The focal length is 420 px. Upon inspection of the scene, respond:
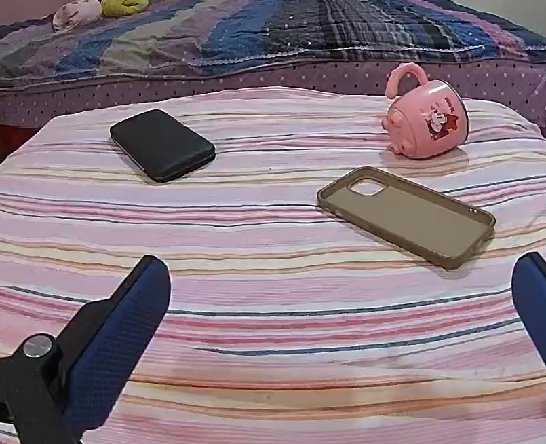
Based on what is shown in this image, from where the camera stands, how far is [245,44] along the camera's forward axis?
99.0cm

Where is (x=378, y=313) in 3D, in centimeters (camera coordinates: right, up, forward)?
(6.5, -6.0, 26.0)

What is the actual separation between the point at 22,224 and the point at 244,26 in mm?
925

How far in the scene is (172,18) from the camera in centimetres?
142.1

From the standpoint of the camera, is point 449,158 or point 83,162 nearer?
point 449,158

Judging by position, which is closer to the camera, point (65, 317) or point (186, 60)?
point (65, 317)

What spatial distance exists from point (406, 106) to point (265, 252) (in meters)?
0.214

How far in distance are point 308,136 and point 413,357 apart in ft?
1.022

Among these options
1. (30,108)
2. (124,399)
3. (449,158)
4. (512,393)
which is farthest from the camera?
(30,108)

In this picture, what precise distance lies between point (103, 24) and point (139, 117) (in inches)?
50.90

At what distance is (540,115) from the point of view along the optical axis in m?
0.895

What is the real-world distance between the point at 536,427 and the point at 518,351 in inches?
2.16

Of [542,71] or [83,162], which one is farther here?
[542,71]

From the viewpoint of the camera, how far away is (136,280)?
102 mm

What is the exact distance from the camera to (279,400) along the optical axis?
0.215 metres

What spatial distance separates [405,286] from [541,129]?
93.1 centimetres

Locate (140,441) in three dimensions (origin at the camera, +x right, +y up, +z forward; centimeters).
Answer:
(-7.3, -11.9, 19.4)

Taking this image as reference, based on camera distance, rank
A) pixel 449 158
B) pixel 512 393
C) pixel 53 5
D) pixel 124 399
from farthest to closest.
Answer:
pixel 53 5 > pixel 449 158 > pixel 124 399 > pixel 512 393

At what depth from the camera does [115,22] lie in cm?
148.8

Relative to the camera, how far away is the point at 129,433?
199 mm

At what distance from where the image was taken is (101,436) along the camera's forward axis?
0.641 feet

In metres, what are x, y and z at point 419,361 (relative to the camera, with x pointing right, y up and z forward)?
(0.081, -0.084, 0.225)

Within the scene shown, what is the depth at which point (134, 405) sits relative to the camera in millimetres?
214
